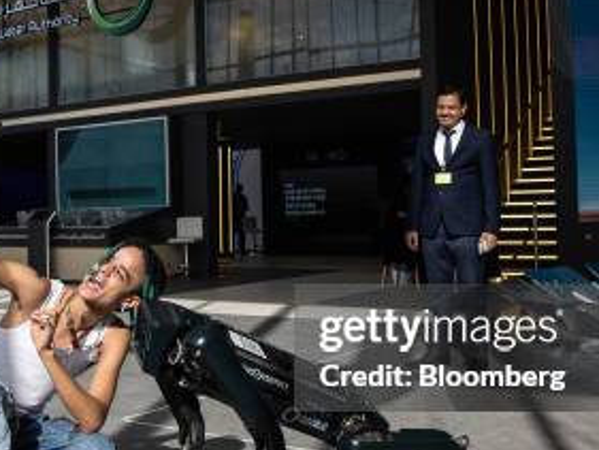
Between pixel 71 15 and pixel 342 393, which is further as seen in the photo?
pixel 71 15

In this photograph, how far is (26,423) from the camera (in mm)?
2192

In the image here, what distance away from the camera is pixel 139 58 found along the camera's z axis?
1157 cm

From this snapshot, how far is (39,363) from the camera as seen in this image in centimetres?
206

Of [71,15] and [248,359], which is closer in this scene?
[248,359]

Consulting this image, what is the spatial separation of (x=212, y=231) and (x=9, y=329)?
1036 centimetres

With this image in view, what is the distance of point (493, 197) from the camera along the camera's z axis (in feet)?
14.7

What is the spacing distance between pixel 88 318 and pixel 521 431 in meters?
2.38

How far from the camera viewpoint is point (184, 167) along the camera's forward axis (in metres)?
12.0

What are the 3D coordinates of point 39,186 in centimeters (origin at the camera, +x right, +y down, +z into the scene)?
(-554, -82, 1713)

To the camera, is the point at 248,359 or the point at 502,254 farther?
the point at 502,254

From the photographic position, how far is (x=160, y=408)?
4.09 metres

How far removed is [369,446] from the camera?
2388 millimetres

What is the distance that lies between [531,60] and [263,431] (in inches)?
359

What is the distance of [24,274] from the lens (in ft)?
6.38

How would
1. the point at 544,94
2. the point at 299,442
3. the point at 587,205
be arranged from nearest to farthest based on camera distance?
the point at 299,442
the point at 587,205
the point at 544,94

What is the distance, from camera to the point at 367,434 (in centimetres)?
246

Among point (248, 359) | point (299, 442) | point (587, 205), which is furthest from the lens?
point (587, 205)

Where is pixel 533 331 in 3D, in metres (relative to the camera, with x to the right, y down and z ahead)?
(0.96, 0.44, 3.65)

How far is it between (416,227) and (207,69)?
689 cm

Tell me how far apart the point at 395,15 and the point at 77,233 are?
5.68m

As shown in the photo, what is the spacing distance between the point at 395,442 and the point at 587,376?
2.31 metres

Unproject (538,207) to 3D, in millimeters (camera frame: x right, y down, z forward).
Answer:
(2350, -178, 8763)
